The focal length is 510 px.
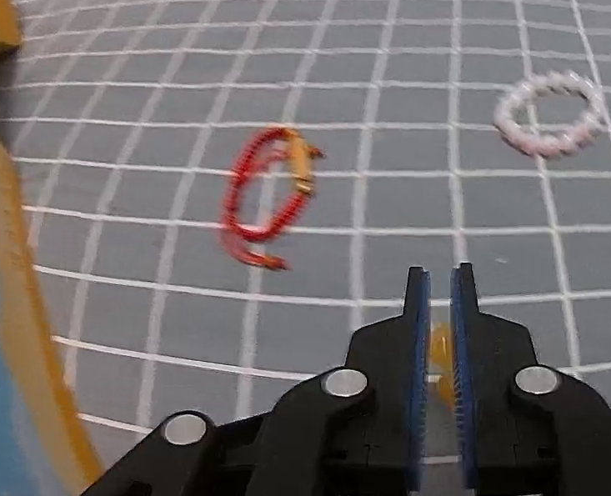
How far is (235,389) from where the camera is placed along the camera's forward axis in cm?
22.9

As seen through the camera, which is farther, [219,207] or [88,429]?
[219,207]

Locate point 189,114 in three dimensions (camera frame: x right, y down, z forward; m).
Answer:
(-0.077, -0.082, 0.319)

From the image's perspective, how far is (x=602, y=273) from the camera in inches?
8.76

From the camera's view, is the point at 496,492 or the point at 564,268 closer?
the point at 496,492

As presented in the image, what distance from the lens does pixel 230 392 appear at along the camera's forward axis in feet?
0.75

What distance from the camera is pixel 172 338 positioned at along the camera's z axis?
245 mm

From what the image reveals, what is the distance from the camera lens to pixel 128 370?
240 millimetres

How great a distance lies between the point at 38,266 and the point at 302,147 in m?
0.17

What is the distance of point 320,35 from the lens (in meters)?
0.35

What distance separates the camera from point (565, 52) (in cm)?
30.7

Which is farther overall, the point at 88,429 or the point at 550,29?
the point at 550,29

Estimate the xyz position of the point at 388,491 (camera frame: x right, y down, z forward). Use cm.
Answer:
(1.0, 3.7, 7.1)

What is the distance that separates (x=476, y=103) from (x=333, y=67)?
0.10 m

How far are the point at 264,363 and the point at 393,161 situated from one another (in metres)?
0.13

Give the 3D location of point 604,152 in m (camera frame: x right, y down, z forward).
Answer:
(0.172, -0.053, 0.257)

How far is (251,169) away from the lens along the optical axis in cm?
28.5

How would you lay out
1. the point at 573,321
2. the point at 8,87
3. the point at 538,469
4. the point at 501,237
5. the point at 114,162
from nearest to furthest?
the point at 538,469 < the point at 573,321 < the point at 501,237 < the point at 114,162 < the point at 8,87

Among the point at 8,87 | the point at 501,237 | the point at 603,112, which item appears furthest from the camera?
the point at 8,87

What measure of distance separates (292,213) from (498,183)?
110 millimetres

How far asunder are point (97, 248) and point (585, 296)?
25.7cm

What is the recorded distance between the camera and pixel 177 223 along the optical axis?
27.4 cm

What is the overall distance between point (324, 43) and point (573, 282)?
0.762 ft
